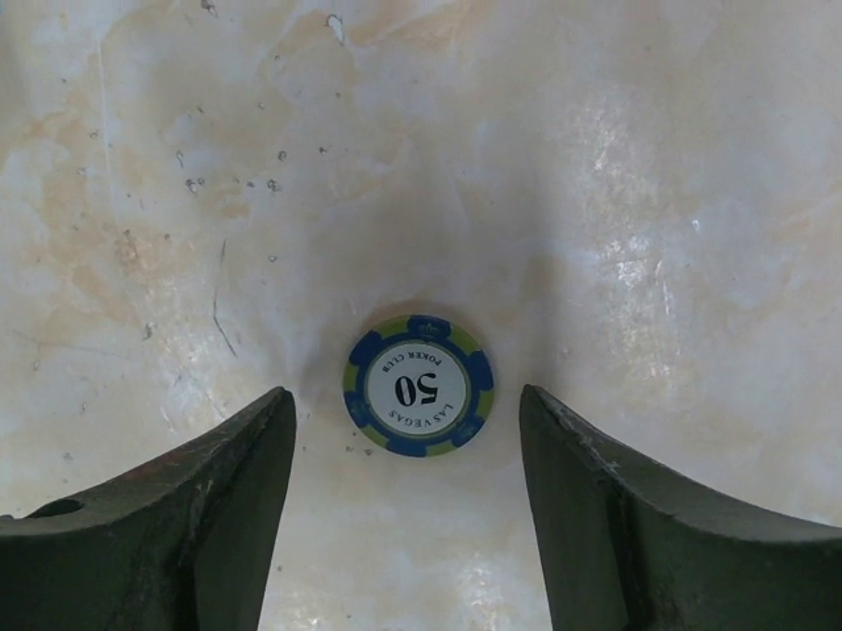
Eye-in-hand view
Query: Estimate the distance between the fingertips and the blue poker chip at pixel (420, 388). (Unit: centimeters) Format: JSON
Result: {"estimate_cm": 0.5}
